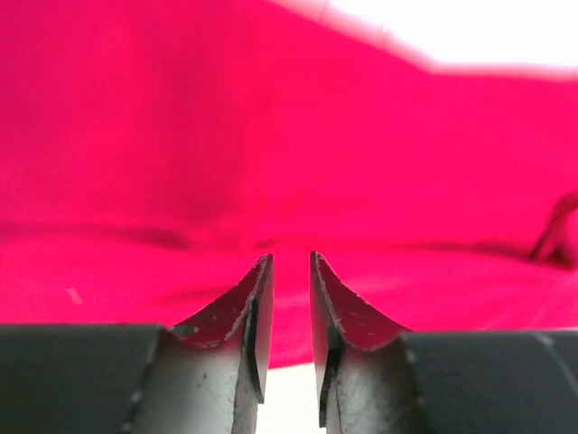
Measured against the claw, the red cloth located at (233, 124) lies left.
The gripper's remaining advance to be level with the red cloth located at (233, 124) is 0.064 metres.
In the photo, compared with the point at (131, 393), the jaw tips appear higher.
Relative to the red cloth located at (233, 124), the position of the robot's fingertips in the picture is lower.
